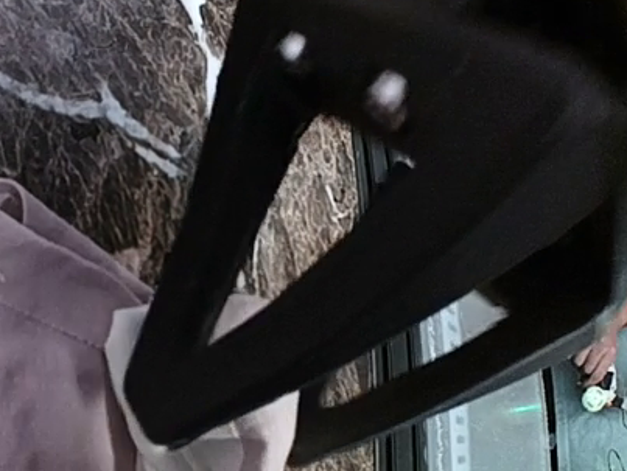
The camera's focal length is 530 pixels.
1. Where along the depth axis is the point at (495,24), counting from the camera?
6.1 centimetres.
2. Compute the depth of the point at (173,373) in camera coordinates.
8.5 centimetres.
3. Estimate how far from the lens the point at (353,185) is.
23.8 centimetres.
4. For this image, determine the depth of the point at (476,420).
31.7 centimetres.
